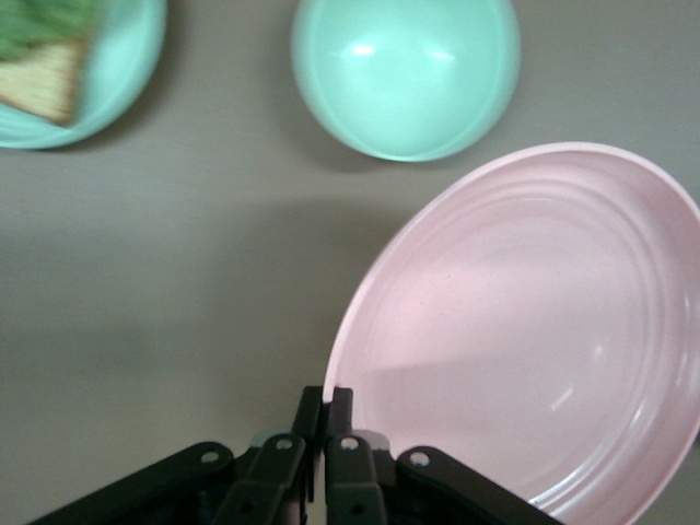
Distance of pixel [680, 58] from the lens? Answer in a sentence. Its depth is about 33.4 centimetres.
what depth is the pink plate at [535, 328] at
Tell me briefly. Roughly 19.0 centimetres from the viewpoint.
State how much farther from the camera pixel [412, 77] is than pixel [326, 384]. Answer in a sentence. Pixel [412, 77] sits 16.2 centimetres further back.
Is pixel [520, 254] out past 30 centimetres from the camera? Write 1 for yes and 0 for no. 0
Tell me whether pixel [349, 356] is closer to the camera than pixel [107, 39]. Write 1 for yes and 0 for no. 1
